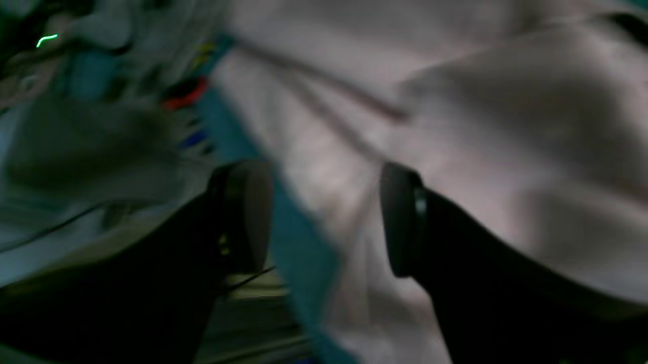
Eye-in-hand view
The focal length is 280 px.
The distance from the camera to the surface at 365,264 exceeds that to the surface at 584,277 by 2.2 inches.
Of the surface at 395,308 and the surface at 551,145, the one farther from the camera is the surface at 395,308.
Of the surface at 330,62 and the surface at 390,85, the lower depth value goes to the surface at 390,85.
Relative to the camera, the surface at 338,31 sits at a depth of 9.1 inches.
Going straight from the surface at 395,308 to the surface at 584,277 covers 3.3 inches.
